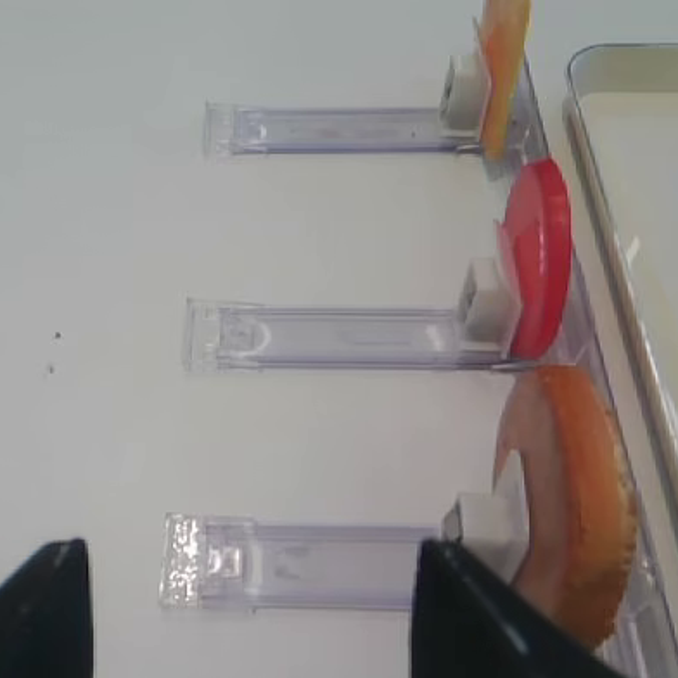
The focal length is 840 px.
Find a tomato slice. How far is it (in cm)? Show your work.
Position in the image: (538, 260)
Endpoints: (531, 162), (541, 355)
Span in the image = sqrt((541 - 531)^2 + (355 - 162)^2) = 193 px
True span ≈ 8.0 cm
Distance = focal length * true span / span in the image = 840 * 8.0 / 193 = 34.8 cm
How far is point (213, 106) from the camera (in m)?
0.505
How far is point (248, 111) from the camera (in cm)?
50.0
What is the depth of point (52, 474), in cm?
36.1
